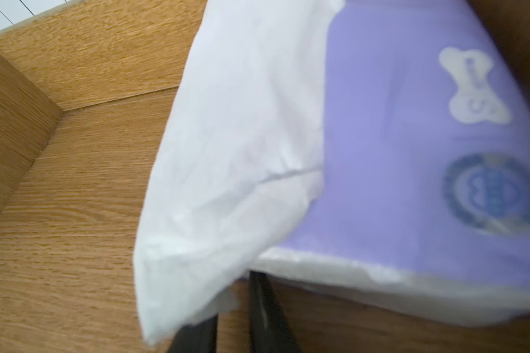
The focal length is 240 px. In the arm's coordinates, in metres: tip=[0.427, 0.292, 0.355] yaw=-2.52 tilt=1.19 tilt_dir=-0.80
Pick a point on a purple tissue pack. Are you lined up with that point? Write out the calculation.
Purple tissue pack: pixel (399, 137)
Spot straight below the gripper: (246, 292)
Offset right in the picture ~ 0.060 m
Offset up in the picture ~ 0.022 m
Picture right, in the arm's axes = (cos(yaw), sin(yaw)) = (cos(-2.52), sin(-2.52)) = (-0.813, -0.582)
Picture up, in the arm's axes = (-sin(yaw), cos(yaw)) = (0.582, -0.813)
Move = offset right * picture right + offset up * picture up = 0.060 * (-0.813, -0.582) + 0.022 * (0.582, -0.813) = (-0.036, -0.053) m
Goal = tip + move = (0.427, 0.292) + (-0.036, -0.053) = (0.391, 0.239) m
Distance to move = sqrt((-0.036)**2 + (-0.053)**2) = 0.064 m
Lined up (within 0.02 m)? 0.064 >= 0.02, so no
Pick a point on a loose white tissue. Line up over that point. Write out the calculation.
Loose white tissue: pixel (240, 119)
Spot straight below the gripper: (246, 292)
Offset right in the picture ~ 0.018 m, after correcting for the viewing angle (in raw pixels, the point is left of the landing spot)
Offset up in the picture ~ 0.037 m
Picture right, in the arm's axes = (cos(yaw), sin(yaw)) = (cos(-2.52), sin(-2.52)) = (-0.813, -0.582)
Picture up, in the arm's axes = (-sin(yaw), cos(yaw)) = (0.582, -0.813)
Move = offset right * picture right + offset up * picture up = 0.018 * (-0.813, -0.582) + 0.037 * (0.582, -0.813) = (0.007, -0.041) m
Goal = tip + move = (0.427, 0.292) + (0.007, -0.041) = (0.434, 0.251) m
Distance to move = sqrt(0.007**2 + (-0.041)**2) = 0.042 m
Lined up before the move (within 0.02 m)? 0.042 >= 0.02, so no
